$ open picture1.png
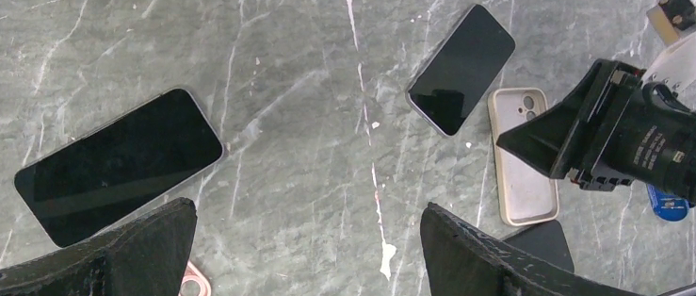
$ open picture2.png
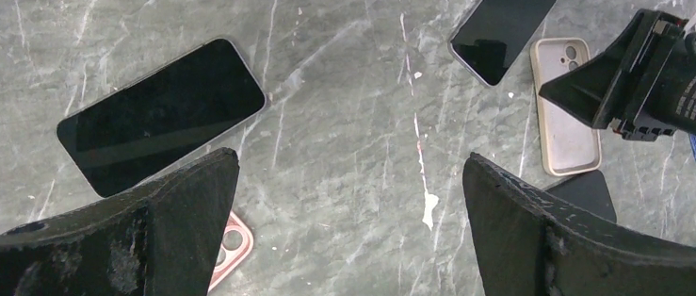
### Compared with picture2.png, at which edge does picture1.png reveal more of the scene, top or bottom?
Top

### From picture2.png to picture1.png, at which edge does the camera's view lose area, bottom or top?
Bottom

